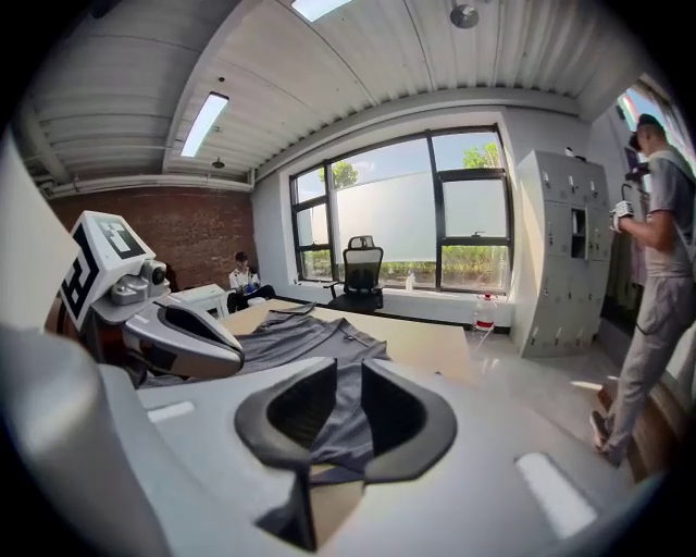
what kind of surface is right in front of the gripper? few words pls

a light wood-coloured tabletop

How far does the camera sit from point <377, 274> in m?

1.86 m

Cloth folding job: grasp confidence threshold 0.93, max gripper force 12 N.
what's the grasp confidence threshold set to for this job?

The grasp confidence threshold is set to 0.93.

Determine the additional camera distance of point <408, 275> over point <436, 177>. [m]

0.54 m

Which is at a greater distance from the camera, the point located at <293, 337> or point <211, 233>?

point <211, 233>

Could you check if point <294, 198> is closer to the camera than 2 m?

no

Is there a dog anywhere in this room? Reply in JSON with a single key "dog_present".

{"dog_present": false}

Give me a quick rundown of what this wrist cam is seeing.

The gripper's dark jaws are in the foreground over a table with a crumpled dark grey garment or cloth on it, and another robot arm with a black-and-white marker block is on the left. Behind the table are an office chair, a big window and a brick wall, with a person sitting near the back left. On the right, someone stands by a bank of grey lockers.

